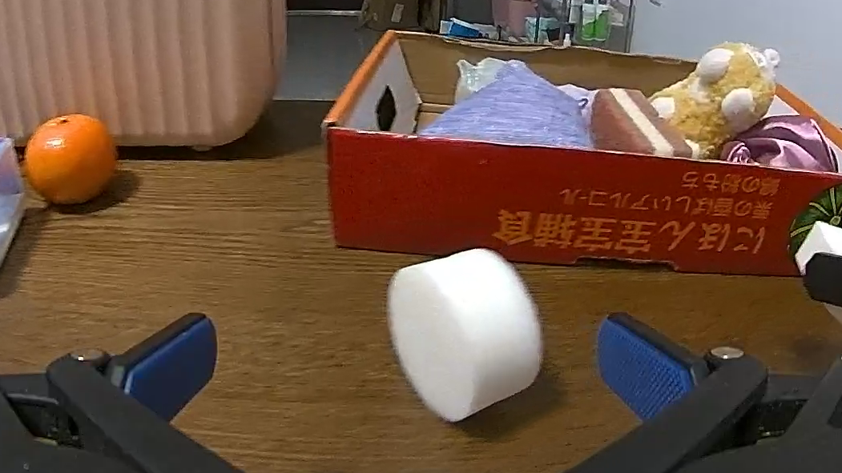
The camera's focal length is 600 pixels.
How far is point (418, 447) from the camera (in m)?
0.204
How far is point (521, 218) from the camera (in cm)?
30.0
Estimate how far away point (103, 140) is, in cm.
35.2
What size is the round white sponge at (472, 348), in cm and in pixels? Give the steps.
True span ~ 5.5 cm
Edges: (437, 259), (494, 402)
Apparent span = sqrt((494 - 437)**2 + (402 - 259)**2) = 154 px
